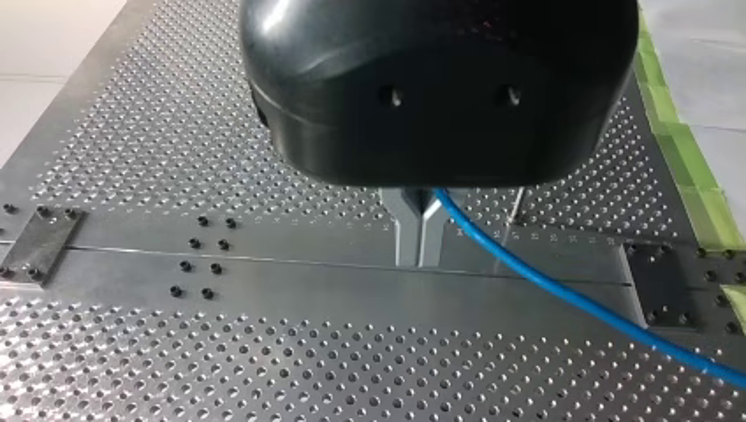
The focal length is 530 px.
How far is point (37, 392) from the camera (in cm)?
45.0
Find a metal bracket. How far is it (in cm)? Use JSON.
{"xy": [32, 257], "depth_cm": 53.7}
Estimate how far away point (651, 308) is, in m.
0.513
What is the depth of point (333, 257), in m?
0.549
